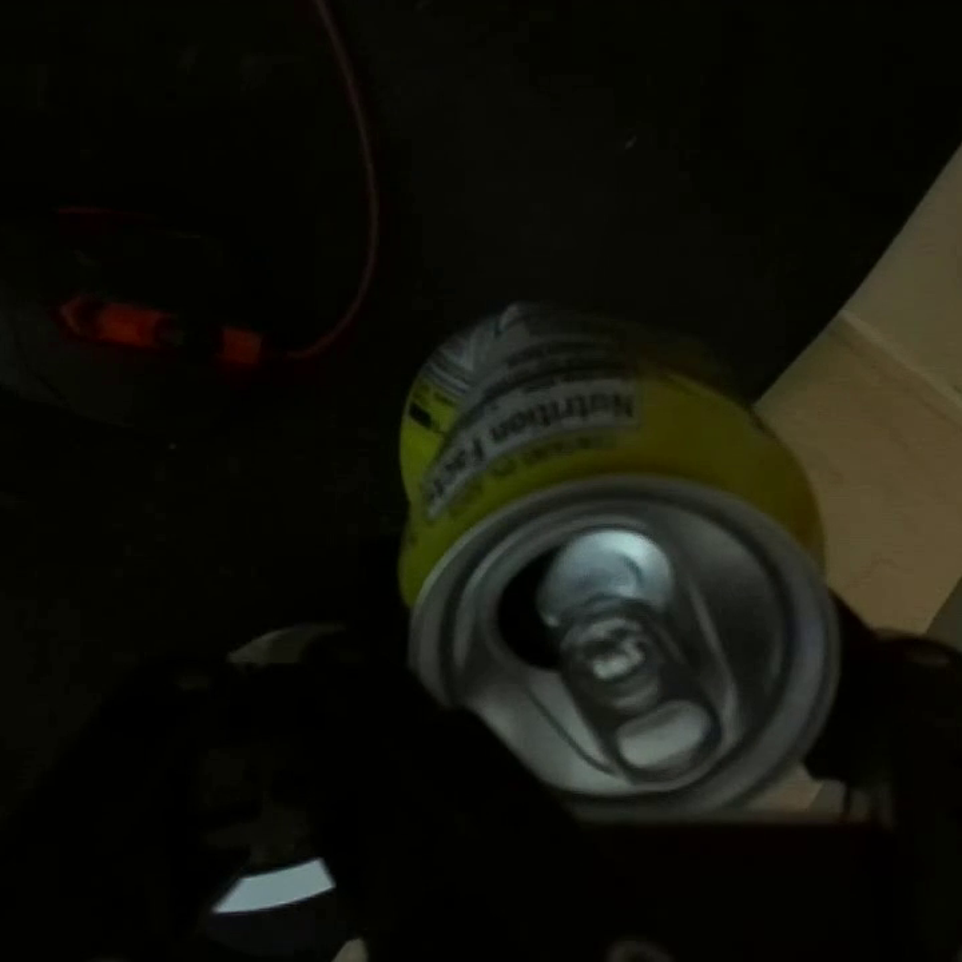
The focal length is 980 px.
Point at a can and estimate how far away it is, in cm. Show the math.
Pixel: (734, 573)
Edge pixels: (398, 561), (822, 561)
Size in pixels = 822 - 398 = 424 px
True size: about 5.5 cm
Depth = focal length * true size / size in pixels = 980 * 5.5 / 424 = 12.7 cm
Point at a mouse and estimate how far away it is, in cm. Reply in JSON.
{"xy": [79, 326], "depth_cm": 28.5}
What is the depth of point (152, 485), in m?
0.325
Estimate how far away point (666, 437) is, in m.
0.128
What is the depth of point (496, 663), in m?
0.131
